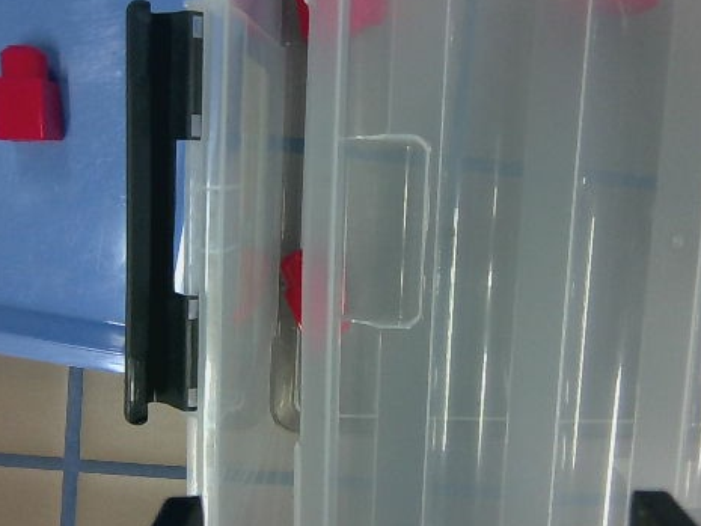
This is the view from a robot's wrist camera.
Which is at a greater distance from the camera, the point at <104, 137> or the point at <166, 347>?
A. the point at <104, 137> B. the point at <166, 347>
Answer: A
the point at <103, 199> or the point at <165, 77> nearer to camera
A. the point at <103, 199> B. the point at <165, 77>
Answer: B
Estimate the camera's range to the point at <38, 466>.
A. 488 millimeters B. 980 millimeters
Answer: A
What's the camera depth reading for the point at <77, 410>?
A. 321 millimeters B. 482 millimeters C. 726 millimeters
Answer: B
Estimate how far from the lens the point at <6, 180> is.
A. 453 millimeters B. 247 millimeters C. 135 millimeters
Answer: A
